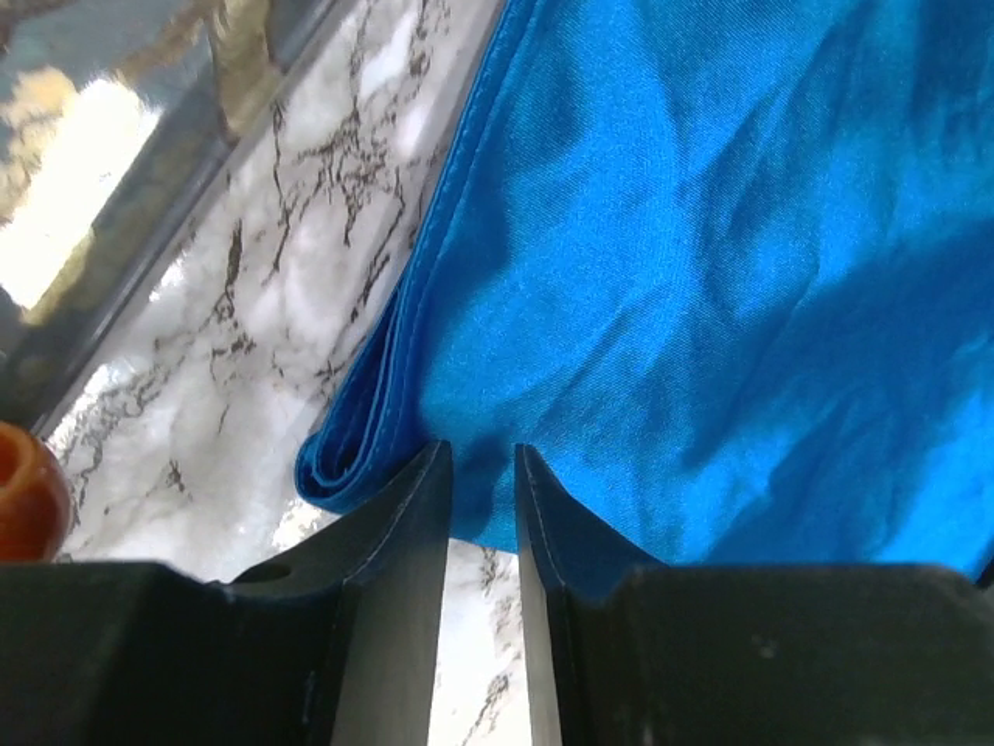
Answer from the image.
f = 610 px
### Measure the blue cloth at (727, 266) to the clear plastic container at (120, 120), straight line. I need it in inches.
5.3 in

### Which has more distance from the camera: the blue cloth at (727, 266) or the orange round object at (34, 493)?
The blue cloth

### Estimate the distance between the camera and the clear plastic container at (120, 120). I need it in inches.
4.2 in

